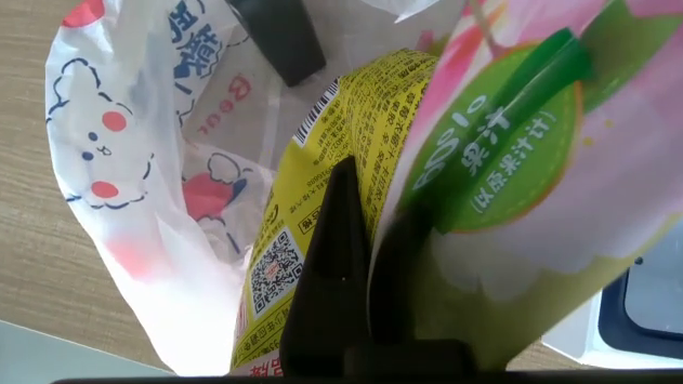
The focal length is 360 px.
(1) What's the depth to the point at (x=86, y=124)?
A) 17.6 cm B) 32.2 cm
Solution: A) 17.6 cm
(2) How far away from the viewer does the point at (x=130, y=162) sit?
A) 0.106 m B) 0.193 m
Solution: B) 0.193 m
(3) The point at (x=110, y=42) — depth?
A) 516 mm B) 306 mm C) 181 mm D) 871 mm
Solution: C) 181 mm
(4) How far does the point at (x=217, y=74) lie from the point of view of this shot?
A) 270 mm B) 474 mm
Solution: A) 270 mm
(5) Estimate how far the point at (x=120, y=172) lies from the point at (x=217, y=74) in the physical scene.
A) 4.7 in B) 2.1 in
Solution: A) 4.7 in
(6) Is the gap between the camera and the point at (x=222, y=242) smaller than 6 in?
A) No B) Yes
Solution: A) No
